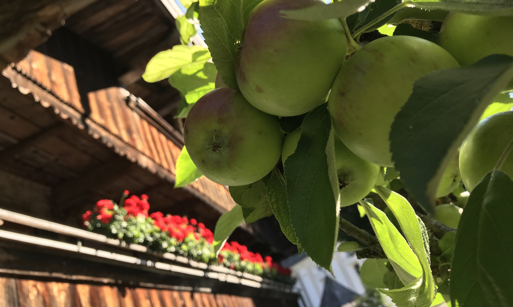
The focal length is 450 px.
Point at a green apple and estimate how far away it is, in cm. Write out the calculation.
Pixel: (380, 90)
Endpoints: (344, 143), (417, 37)
Apparent size = √((417 − 344)² + (143 − 37)²) = 129 px
True size ≈ 6.9 cm
Depth = focal length × true size / apparent size = 450 × 6.9 / 129 = 24.1 cm
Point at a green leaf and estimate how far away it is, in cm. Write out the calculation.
Pixel: (314, 188)
Endpoints: (313, 111), (319, 265)
Apparent size = √((319 − 313)² + (265 − 111)²) = 154 px
True size ≈ 8.6 cm
Depth = focal length × true size / apparent size = 450 × 8.6 / 154 = 25.1 cm
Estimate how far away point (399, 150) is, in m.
0.213
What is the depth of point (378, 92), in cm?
23.9
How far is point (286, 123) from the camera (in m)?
0.267
